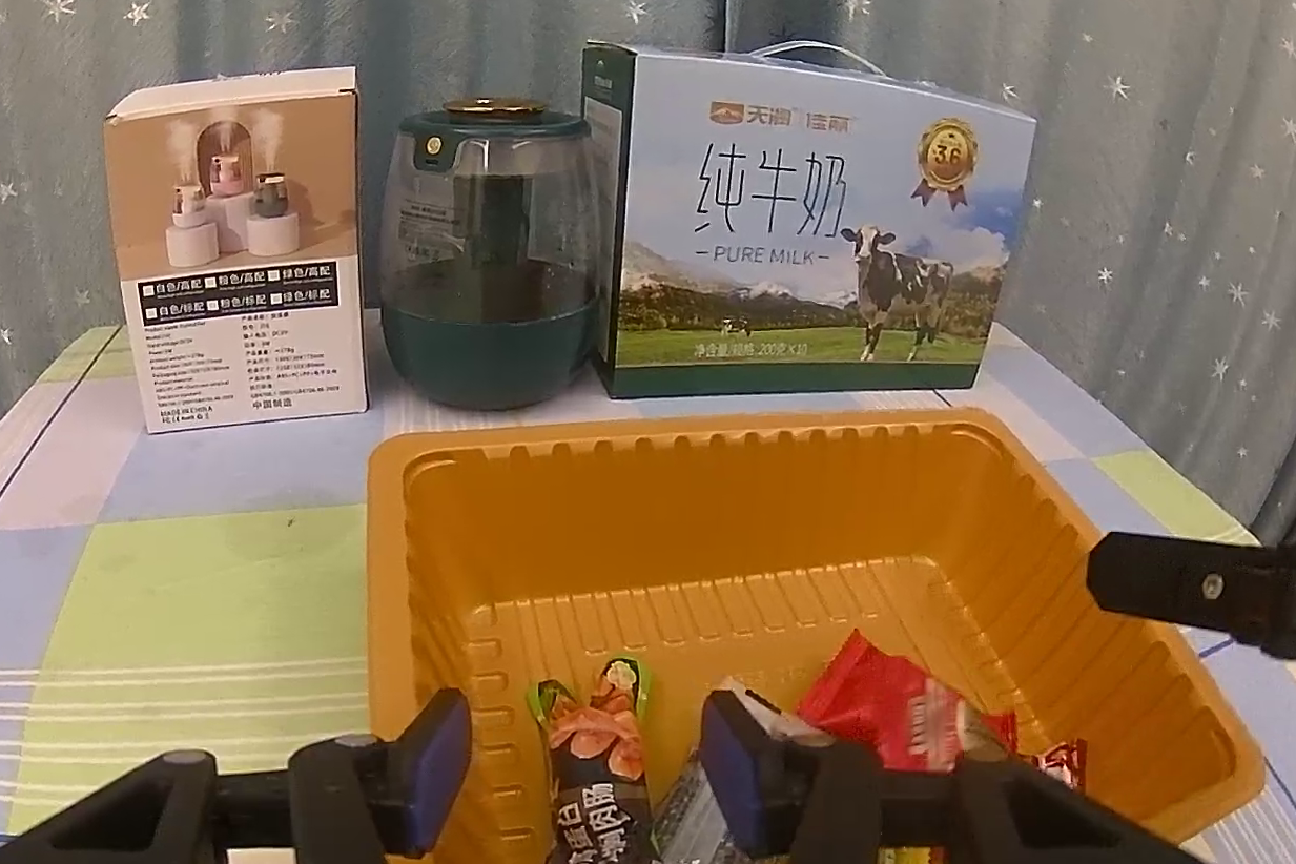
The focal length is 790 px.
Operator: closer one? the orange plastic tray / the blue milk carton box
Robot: the orange plastic tray
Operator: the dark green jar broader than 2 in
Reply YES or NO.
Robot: YES
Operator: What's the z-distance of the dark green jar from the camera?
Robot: 14.5 in
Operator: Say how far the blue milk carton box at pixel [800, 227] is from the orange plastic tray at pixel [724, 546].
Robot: 8.4 in
